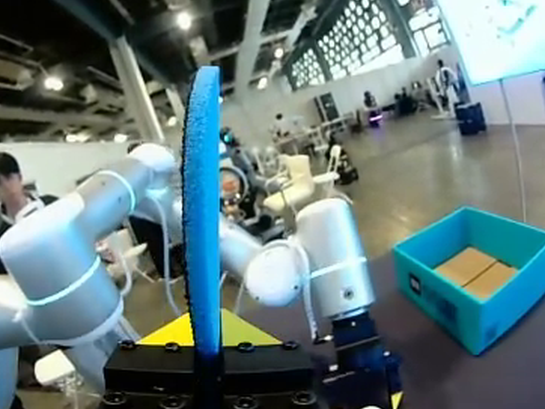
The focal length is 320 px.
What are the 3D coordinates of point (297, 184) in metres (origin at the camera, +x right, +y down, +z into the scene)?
(0.242, -0.194, 3.056)

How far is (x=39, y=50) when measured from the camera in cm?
410.1

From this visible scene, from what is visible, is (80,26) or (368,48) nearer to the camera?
(80,26)

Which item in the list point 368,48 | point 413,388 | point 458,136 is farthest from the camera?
point 368,48

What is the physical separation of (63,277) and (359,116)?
7.853 metres

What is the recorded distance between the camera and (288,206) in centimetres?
298.3

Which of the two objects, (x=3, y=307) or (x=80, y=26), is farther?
(x=80, y=26)

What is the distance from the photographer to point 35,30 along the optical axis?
360.7cm

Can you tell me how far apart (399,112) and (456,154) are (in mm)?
3545

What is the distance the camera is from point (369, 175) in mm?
5035

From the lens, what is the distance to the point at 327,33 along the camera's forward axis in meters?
7.565

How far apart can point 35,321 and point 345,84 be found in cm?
810.6

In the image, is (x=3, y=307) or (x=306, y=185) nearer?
(x=3, y=307)

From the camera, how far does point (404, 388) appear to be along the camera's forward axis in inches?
20.66

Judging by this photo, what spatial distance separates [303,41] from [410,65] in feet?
9.484

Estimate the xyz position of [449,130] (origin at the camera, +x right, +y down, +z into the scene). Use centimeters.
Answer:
(378.9, -148.3, 581.1)

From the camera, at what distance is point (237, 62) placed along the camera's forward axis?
23.624 ft

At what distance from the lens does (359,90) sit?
24.523 ft

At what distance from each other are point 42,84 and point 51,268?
21.670 ft

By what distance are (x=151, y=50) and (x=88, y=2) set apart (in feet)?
7.566

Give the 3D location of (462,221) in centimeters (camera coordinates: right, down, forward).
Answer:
(60.1, 5.6, 86.2)

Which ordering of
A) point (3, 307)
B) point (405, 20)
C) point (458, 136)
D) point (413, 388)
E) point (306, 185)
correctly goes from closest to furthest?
point (3, 307) → point (413, 388) → point (306, 185) → point (458, 136) → point (405, 20)

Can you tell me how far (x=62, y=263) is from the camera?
1.037 ft
